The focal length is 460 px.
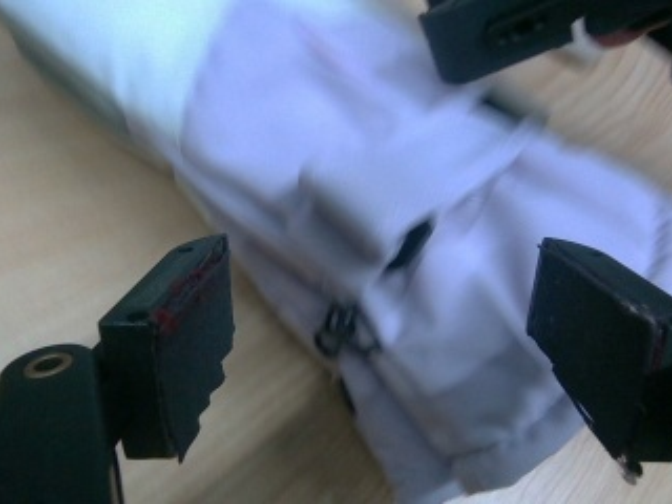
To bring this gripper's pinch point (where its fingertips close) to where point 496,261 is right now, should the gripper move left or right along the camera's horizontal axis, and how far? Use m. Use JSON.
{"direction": "right", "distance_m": 0.024}

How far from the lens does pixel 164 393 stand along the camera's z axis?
0.199 ft

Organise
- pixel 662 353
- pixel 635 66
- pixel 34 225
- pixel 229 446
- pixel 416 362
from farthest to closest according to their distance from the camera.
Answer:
pixel 635 66
pixel 34 225
pixel 229 446
pixel 416 362
pixel 662 353

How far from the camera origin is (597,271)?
7.5cm

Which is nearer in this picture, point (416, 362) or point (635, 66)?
point (416, 362)

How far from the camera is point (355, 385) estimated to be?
10.4cm

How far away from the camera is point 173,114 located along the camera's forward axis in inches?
4.34

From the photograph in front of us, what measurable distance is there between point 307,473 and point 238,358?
4.1 cm

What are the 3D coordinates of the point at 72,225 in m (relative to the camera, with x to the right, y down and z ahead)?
(-0.093, -0.009, 0.160)

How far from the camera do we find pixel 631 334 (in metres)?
0.07

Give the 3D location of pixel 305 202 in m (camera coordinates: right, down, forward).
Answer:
(-0.007, -0.011, 0.098)

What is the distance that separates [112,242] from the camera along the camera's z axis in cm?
16.0

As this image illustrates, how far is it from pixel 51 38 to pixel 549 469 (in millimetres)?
199

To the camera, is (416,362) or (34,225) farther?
(34,225)

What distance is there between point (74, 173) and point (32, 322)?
0.197 ft

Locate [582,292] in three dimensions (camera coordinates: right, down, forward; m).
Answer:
(0.041, 0.007, 0.076)

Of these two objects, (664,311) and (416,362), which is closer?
(664,311)

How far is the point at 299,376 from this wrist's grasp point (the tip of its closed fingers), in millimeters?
55

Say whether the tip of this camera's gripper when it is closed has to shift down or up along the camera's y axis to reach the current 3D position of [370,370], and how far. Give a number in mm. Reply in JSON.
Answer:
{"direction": "down", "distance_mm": 19}

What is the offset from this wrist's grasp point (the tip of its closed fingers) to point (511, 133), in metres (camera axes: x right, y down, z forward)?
(0.036, -0.039, 0.007)

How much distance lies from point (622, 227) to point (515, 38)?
0.06 m

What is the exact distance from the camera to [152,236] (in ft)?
0.54

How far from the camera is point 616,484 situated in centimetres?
15.4

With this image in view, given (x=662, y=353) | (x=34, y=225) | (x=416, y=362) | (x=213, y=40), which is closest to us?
(x=662, y=353)

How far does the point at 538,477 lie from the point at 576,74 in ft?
0.82

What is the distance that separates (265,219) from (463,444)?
64 mm

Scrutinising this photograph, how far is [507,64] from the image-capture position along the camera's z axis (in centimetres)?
13.3
